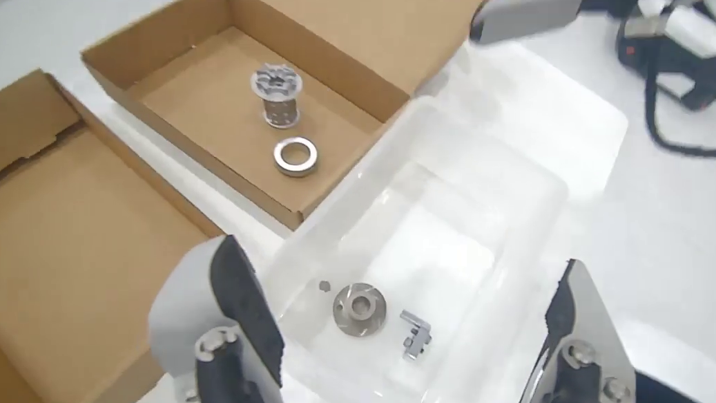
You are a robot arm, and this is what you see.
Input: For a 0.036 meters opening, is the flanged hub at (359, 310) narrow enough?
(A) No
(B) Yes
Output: A
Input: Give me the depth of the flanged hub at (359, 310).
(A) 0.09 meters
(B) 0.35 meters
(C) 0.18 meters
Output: B
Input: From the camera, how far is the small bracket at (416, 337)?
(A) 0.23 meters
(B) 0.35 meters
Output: B
